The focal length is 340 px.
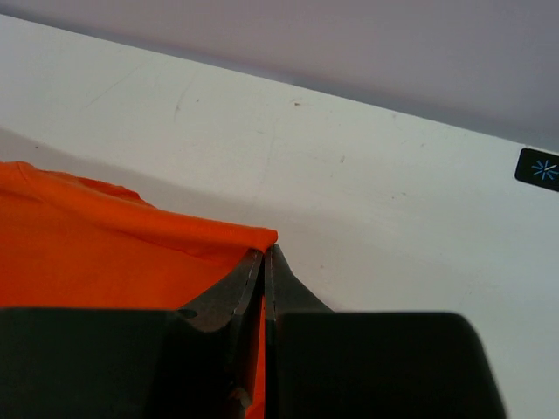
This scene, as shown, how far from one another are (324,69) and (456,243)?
0.208 metres

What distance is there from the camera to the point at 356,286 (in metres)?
0.276

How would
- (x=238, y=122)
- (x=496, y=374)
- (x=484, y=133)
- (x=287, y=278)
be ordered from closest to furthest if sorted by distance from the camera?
1. (x=287, y=278)
2. (x=496, y=374)
3. (x=484, y=133)
4. (x=238, y=122)

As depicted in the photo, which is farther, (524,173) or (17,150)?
(17,150)

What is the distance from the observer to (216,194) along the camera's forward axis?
331 mm

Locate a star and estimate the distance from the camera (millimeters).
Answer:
(538, 168), 286 millimeters

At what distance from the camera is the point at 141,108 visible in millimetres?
390

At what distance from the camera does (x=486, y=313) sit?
0.252m

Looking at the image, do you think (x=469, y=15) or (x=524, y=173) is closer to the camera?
(x=469, y=15)

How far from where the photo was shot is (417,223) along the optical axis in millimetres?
286

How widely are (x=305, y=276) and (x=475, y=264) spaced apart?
13.4cm

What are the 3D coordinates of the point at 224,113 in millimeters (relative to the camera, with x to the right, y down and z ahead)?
(-59, -109, 366)

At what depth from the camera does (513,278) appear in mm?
258

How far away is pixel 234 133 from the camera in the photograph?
35.4cm

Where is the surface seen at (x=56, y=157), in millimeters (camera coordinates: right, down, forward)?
(-254, -65, 385)

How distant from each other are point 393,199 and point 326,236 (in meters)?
0.067

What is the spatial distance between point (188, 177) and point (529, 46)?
30.0 centimetres

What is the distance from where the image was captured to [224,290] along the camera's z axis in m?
0.093
